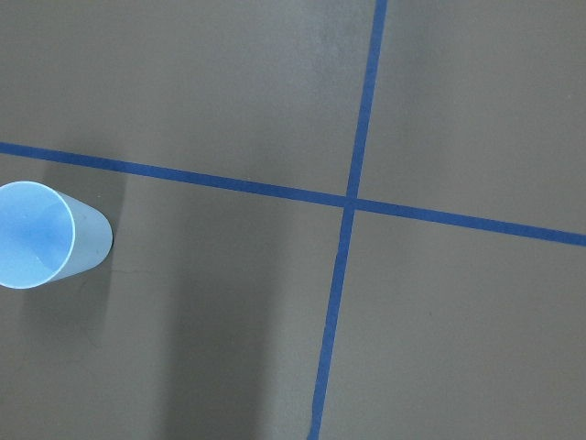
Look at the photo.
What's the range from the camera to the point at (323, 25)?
387 mm
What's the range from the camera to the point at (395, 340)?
370 mm
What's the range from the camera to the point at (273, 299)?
375 mm
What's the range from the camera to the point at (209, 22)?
390 mm
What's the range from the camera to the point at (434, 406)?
366 mm
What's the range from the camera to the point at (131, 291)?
380 mm
